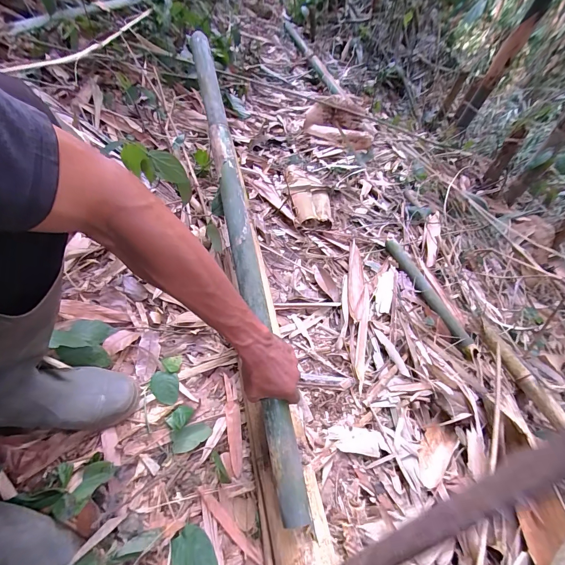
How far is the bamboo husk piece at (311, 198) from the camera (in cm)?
103.3
